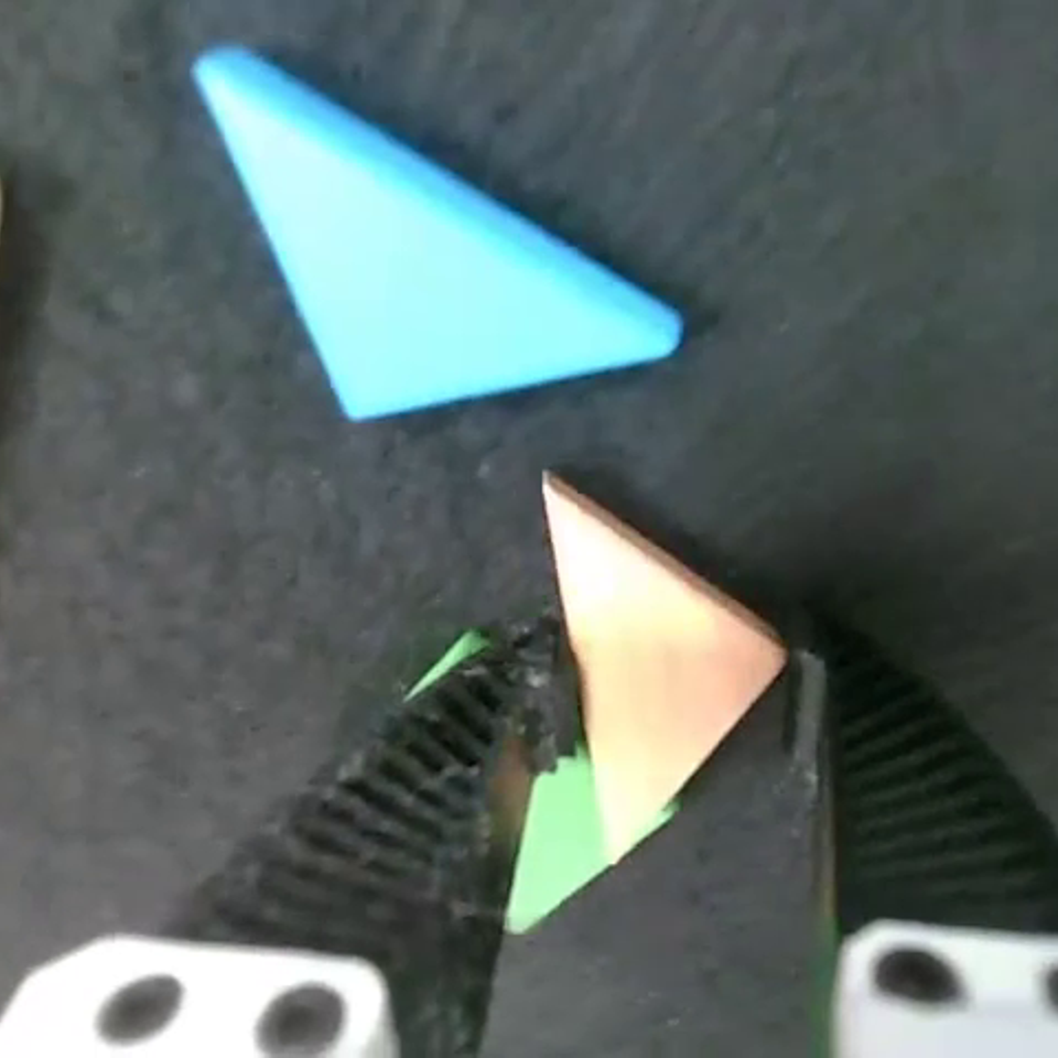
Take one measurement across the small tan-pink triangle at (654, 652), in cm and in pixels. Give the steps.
Physical size ≈ 2.4 cm
Opposite edges: (578, 667), (769, 632)
Size in pixels = √((769 − 578)² + (667 − 632)²) = 194 px
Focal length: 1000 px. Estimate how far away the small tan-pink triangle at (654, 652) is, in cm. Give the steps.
Depth = focal length × physical size ÷ size in pixels = 1000 × 2.4 ÷ 194 = 12.4 cm
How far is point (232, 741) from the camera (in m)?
0.14
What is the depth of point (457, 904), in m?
0.09
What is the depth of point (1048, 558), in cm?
11.2
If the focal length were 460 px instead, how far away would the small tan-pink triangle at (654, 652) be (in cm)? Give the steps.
Depth = focal length × physical size ÷ size in pixels = 460 × 2.4 ÷ 194 = 5.7 cm
